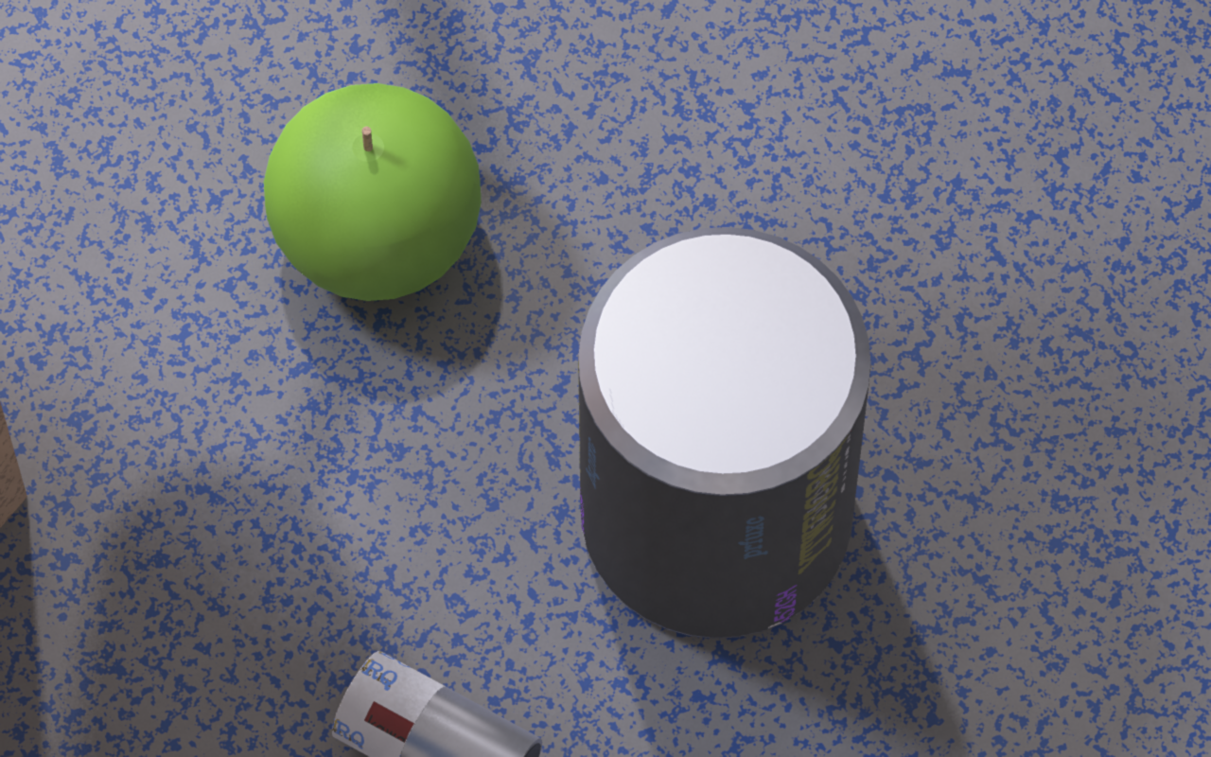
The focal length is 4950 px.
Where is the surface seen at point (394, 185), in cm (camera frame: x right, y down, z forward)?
(-5.7, -5.2, 133.1)

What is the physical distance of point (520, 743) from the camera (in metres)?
1.298

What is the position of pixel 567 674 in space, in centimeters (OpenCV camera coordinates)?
(-1.0, 8.0, 133.1)

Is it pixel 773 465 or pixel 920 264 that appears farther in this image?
pixel 920 264

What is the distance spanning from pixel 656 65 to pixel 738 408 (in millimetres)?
190

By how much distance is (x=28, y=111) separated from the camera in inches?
55.10

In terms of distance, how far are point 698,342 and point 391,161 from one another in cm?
12.6

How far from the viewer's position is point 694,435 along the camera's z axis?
1240 millimetres

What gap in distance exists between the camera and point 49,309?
137.5 centimetres

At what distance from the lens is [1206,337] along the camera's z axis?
137.1 centimetres

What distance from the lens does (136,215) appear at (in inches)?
54.59

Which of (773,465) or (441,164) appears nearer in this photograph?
(773,465)

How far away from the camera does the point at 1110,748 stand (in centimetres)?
132.3

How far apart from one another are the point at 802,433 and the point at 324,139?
17.6cm

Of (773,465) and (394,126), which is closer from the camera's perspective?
(773,465)

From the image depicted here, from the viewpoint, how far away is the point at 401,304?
4.513 feet

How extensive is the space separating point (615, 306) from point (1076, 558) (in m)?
0.169

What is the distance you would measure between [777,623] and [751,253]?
12.1 cm

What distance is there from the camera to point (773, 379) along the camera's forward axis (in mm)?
1246

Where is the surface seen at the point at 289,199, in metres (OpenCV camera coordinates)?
(-0.085, -0.048, 1.338)

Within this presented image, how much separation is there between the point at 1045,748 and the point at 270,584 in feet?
0.702
